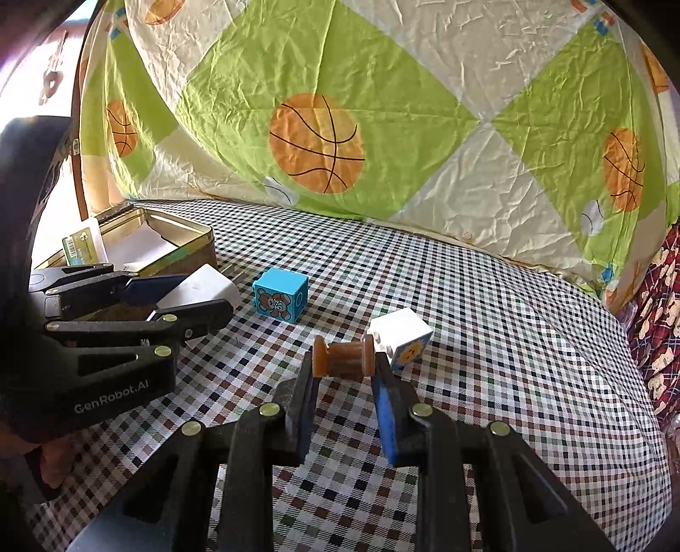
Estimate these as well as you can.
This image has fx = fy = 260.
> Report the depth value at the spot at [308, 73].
277mm
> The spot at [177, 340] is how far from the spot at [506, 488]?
135mm
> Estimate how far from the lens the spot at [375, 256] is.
336mm
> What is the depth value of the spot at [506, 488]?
41mm
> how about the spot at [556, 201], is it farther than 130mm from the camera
yep
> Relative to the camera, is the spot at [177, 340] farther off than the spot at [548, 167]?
nope
